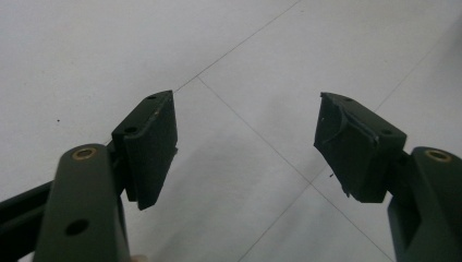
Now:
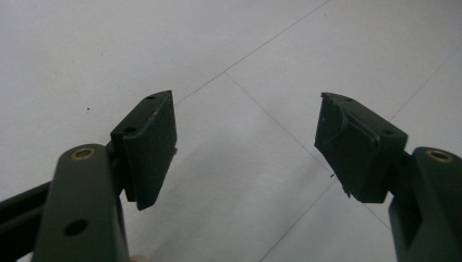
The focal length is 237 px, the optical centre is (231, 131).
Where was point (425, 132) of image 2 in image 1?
[404, 130]
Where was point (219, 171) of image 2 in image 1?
[190, 180]
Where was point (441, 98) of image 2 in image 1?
[421, 94]
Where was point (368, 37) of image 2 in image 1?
[347, 33]
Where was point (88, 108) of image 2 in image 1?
[58, 120]
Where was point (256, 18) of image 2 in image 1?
[231, 17]
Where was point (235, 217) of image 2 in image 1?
[206, 227]
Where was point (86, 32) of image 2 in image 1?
[56, 41]
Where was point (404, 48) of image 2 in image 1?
[384, 43]
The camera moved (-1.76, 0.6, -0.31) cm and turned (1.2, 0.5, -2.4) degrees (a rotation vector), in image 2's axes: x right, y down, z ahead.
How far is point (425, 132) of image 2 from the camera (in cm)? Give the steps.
Same point in image 1: (404, 130)
Lens distortion: small
Corrected for the turn = (404, 130) rotated by (-1.2, -0.5, 2.4) degrees = (401, 142)
Shift in x = 401 - 425 = -24 px
Pixels from centre = 401 - 231 = 170 px
Depth = (focal length * move right - pixels from centre * move ahead) / shift = (237 * (-1.76) - 170 * (-0.31)) / (-24) = (-417.12 - (-52.7)) / (-24) = -364.42 / (-24) = 15.2 cm
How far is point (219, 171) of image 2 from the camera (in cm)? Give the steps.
Same point in image 1: (190, 180)
Lens distortion: small
Corrected for the turn = (190, 180) rotated by (-1.2, -0.5, 2.4) degrees = (186, 183)
Shift in x = 186 - 219 = -33 px
Pixels from centre = 186 - 231 = -45 px
Depth = (focal length * move right - pixels from centre * move ahead) / shift = (237 * (-1.76) - (-45) * (-0.31)) / (-33) = (-417.12 - 13.95) / (-33) = -431.07 / (-33) = 13.1 cm
